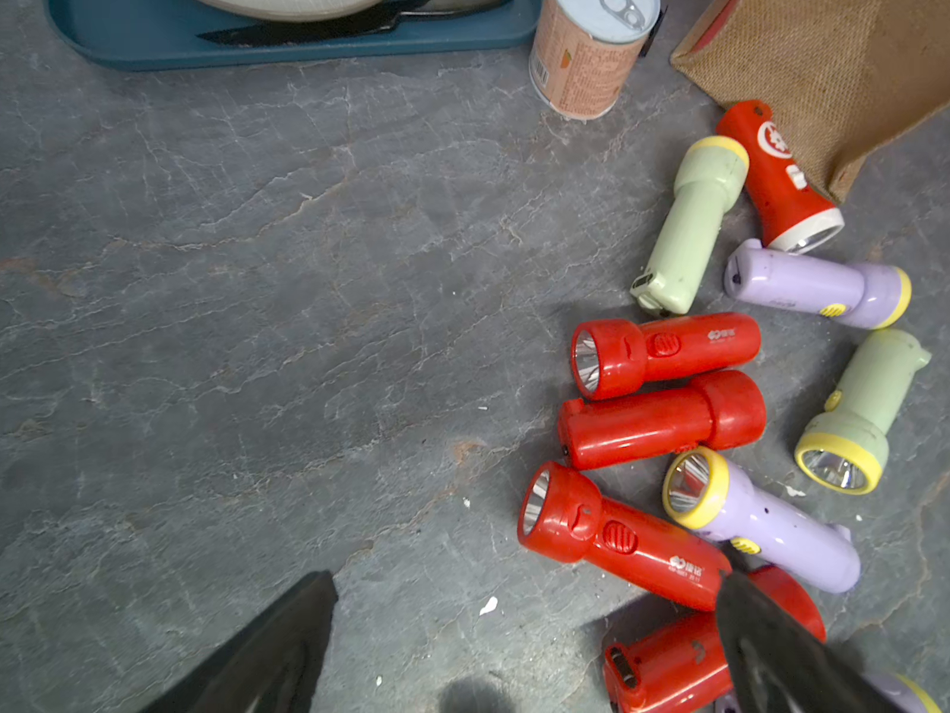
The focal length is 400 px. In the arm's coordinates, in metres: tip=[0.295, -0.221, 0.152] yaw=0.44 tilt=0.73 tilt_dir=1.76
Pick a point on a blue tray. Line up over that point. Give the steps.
Blue tray: pixel (135, 35)
Spot straight below the gripper: (469, 513)
Offset right in the image ≈ -0.211 m
Offset up in the image ≈ 0.262 m
Image right, in the arm's axes = (cos(yaw), sin(yaw)) = (cos(0.44), sin(0.44)) = (0.905, 0.426)
Image up, in the arm's axes = (-sin(yaw), cos(yaw)) = (-0.426, 0.905)
Move = offset right × image right + offset up × image up = -0.211 × (0.905, 0.426) + 0.262 × (-0.426, 0.905) = (-0.303, 0.147) m
New position = tip + move = (0.295, -0.221) + (-0.303, 0.147) = (-0.008, -0.074) m
Distance to move = √((-0.303)² + 0.147²) = 0.337 m
Lined up before the move (within 0.02 m)? 0.337 ≥ 0.02, so no
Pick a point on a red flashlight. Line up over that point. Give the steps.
Red flashlight: pixel (621, 352)
Spot straight below the gripper: (469, 513)
Offset right in the image ≈ 0.079 m
Offset up in the image ≈ 0.082 m
Image right, in the arm's axes = (cos(yaw), sin(yaw)) = (cos(0.44), sin(0.44)) = (0.905, 0.426)
Image up, in the arm's axes = (-sin(yaw), cos(yaw)) = (-0.426, 0.905)
Move = offset right × image right + offset up × image up = 0.079 × (0.905, 0.426) + 0.082 × (-0.426, 0.905) = (0.037, 0.108) m
New position = tip + move = (0.295, -0.221) + (0.037, 0.108) = (0.332, -0.113) m
Distance to move = √(0.037² + 0.108²) = 0.114 m
Lined up before the move (within 0.02 m)? 0.114 ≥ 0.02, so no
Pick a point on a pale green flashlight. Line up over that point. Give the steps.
Pale green flashlight: pixel (844, 447)
Spot straight below the gripper: (469, 513)
Offset right in the image ≈ 0.229 m
Offset up in the image ≈ 0.035 m
Image right, in the arm's axes = (cos(yaw), sin(yaw)) = (cos(0.44), sin(0.44)) = (0.905, 0.426)
Image up, in the arm's axes = (-sin(yaw), cos(yaw)) = (-0.426, 0.905)
Move = offset right × image right + offset up × image up = 0.229 × (0.905, 0.426) + 0.035 × (-0.426, 0.905) = (0.192, 0.129) m
New position = tip + move = (0.295, -0.221) + (0.192, 0.129) = (0.487, -0.092) m
Distance to move = √(0.192² + 0.129²) = 0.231 m
Lined up before the move (within 0.02 m)? 0.231 ≥ 0.02, so no
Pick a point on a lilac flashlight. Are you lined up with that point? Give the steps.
Lilac flashlight: pixel (859, 293)
Spot straight below the gripper: (469, 513)
Offset right in the image ≈ 0.266 m
Offset up in the image ≈ 0.135 m
Image right, in the arm's axes = (cos(yaw), sin(yaw)) = (cos(0.44), sin(0.44)) = (0.905, 0.426)
Image up, in the arm's axes = (-sin(yaw), cos(yaw)) = (-0.426, 0.905)
Move = offset right × image right + offset up × image up = 0.266 × (0.905, 0.426) + 0.135 × (-0.426, 0.905) = (0.183, 0.235) m
New position = tip + move = (0.295, -0.221) + (0.183, 0.235) = (0.478, 0.014) m
Distance to move = √(0.183² + 0.235²) = 0.298 m
Lined up (within 0.02 m)? 0.298 ≥ 0.02, so no
